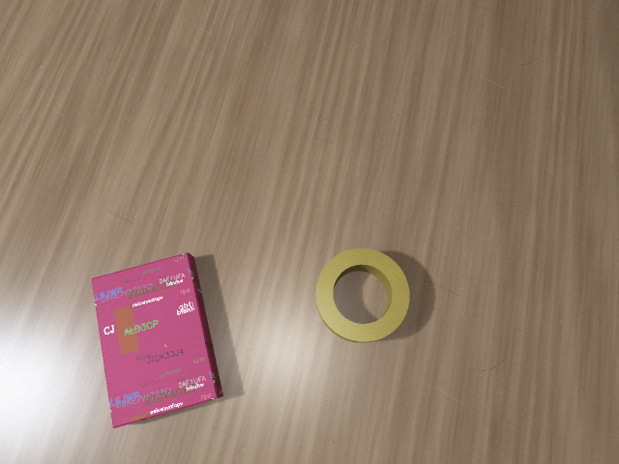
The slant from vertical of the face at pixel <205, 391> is 90°.
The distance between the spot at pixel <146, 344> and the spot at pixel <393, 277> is 0.138 meters.
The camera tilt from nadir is 16°.
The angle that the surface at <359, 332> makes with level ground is 0°.
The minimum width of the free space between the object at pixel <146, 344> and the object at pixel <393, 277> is 0.063 meters.
